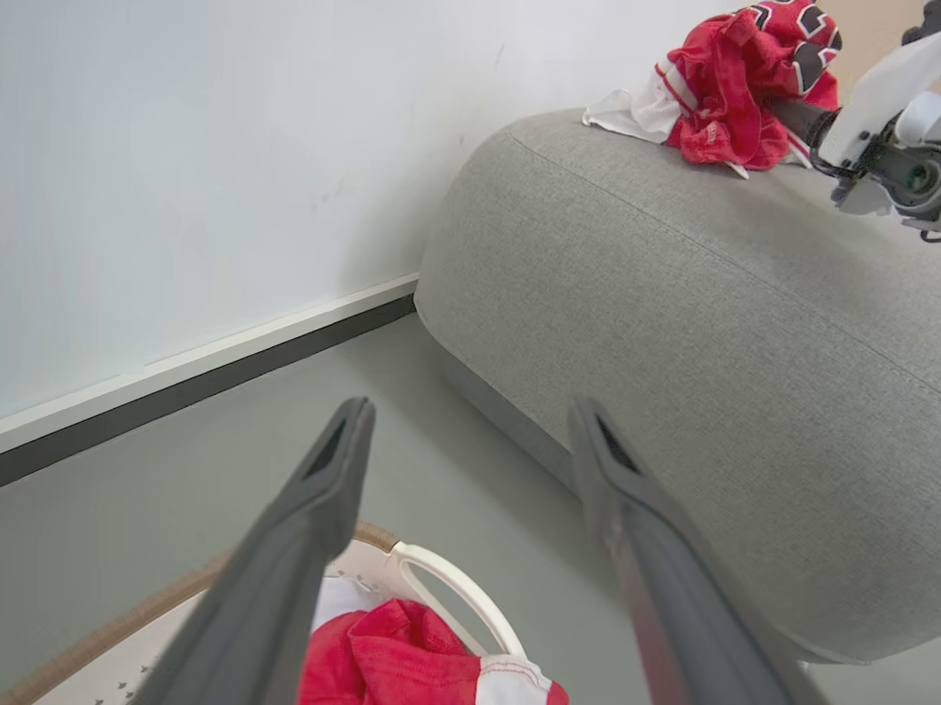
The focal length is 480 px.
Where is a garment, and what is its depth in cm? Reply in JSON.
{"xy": [754, 57], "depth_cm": 35.7}
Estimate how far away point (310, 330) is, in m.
0.582
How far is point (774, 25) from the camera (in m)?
0.360
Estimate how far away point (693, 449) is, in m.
0.382
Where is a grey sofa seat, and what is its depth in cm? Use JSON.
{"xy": [815, 359], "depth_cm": 32.0}
